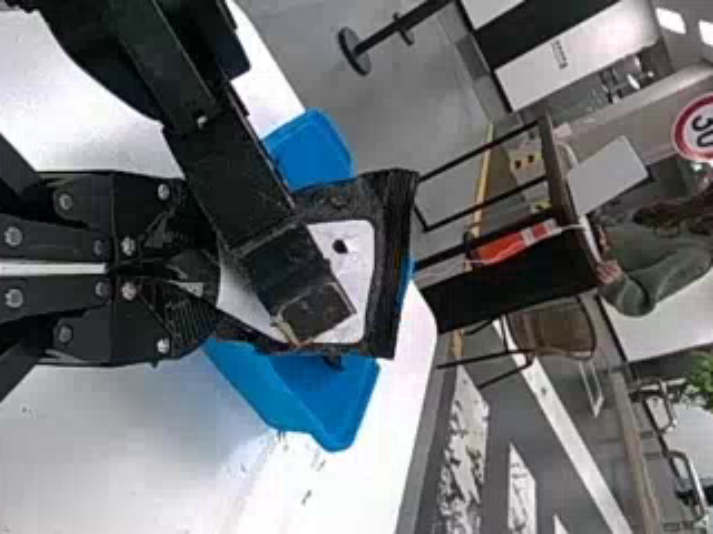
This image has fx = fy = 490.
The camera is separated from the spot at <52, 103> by 0.4 m.
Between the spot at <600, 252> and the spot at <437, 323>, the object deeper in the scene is the spot at <437, 323>.
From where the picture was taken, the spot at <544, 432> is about 3.6 m away.
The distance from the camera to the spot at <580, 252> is 1.8 m.
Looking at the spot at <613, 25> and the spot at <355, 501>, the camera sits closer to the spot at <355, 501>.
